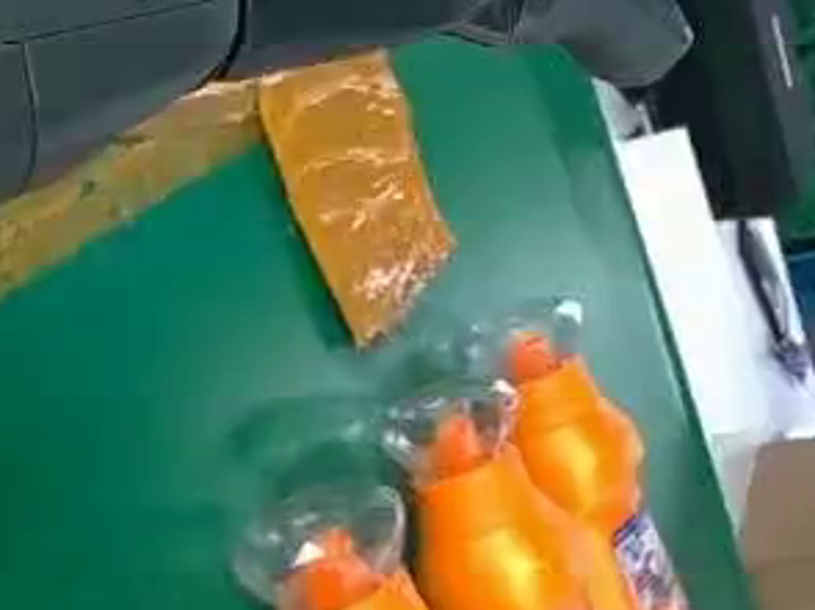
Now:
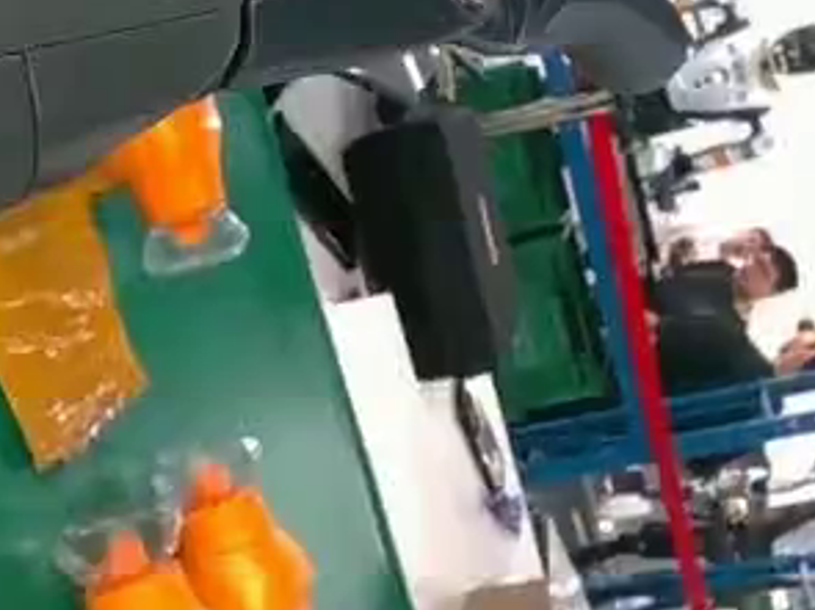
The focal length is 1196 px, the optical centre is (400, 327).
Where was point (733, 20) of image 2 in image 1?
out of view
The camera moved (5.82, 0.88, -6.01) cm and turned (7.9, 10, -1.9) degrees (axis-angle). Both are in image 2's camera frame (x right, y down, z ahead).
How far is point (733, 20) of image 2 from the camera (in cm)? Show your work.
Match in image 1: out of view, so can't triangulate
Depth by eye ≈ 262.0 cm
